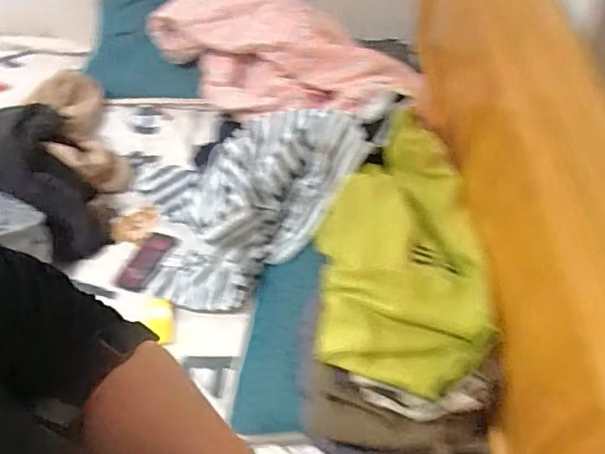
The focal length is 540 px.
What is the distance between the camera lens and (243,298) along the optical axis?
39.94 inches

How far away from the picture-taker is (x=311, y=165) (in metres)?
1.030

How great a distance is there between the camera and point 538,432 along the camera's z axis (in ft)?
2.130

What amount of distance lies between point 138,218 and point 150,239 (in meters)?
0.071

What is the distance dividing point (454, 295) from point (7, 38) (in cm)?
160.1

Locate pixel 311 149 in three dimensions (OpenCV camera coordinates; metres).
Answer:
(0.018, -0.147, 1.017)

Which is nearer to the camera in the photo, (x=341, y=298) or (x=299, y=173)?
(x=341, y=298)

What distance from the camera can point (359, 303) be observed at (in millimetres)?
806

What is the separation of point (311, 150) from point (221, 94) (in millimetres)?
454

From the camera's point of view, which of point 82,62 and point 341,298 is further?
point 82,62

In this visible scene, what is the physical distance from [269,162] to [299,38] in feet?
1.491

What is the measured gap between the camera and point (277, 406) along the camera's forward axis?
848mm

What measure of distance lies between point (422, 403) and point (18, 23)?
193.4 cm

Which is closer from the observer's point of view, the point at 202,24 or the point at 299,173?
the point at 299,173

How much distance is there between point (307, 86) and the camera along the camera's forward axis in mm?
1310

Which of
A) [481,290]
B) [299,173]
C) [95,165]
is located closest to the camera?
[481,290]

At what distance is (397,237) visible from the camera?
3.079ft

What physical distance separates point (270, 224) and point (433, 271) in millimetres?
349

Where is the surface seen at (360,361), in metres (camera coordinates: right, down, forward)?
(0.082, 0.190, 0.752)

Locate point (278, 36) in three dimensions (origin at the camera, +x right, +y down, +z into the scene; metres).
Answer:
(-0.059, -0.477, 1.343)

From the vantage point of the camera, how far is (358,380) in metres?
0.738

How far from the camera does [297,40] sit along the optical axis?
1.348 meters

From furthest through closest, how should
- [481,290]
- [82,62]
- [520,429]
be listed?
[82,62] → [481,290] → [520,429]
